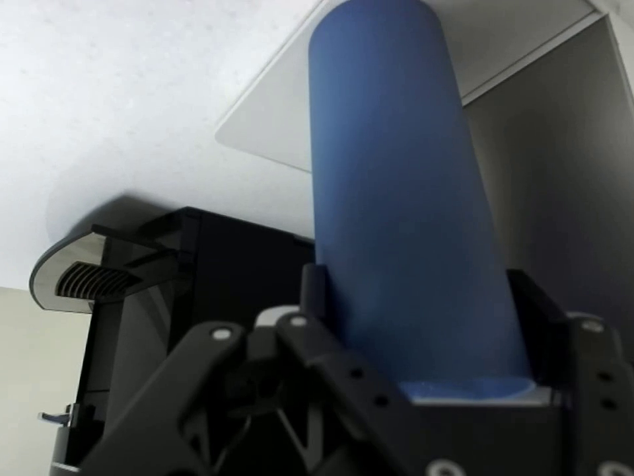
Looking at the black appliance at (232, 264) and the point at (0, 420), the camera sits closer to the black appliance at (232, 264).
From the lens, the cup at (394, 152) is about 6.2 inches away.
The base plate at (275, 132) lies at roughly 10.9 inches from the camera.
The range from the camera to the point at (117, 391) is 15.4 inches.
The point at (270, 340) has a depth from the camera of 4.8 inches.
